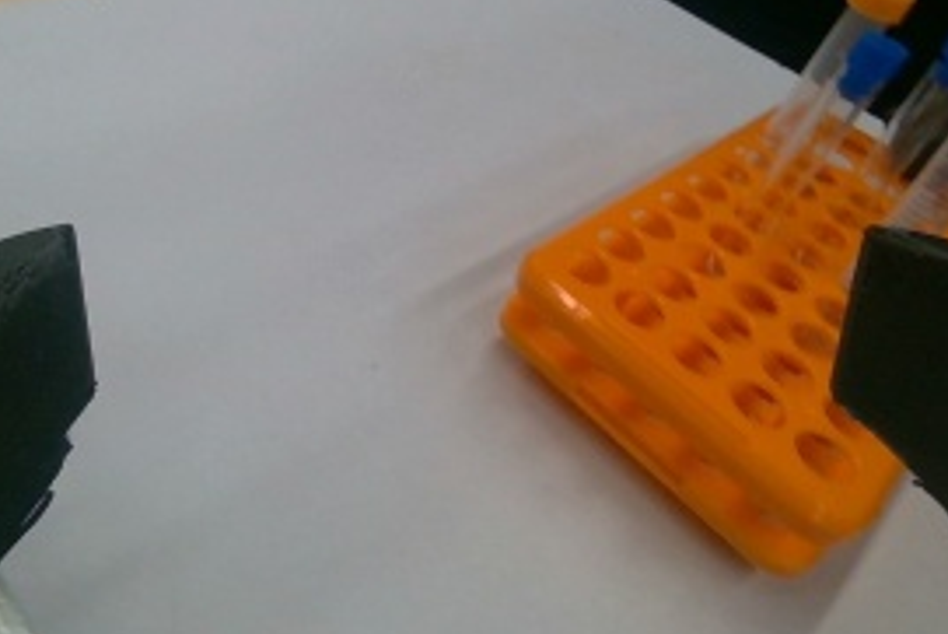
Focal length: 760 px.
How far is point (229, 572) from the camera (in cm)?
20.9
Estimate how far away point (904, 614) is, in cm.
24.3
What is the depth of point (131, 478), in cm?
22.3
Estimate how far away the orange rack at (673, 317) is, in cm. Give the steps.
Real size ≈ 14.4 cm
Edges: (656, 181), (860, 532)
Size in pixels = √((860 − 656)² + (532 − 181)²) = 406 px
Depth = focal length × real size / size in pixels = 760 × 14.4 / 406 = 27.0 cm
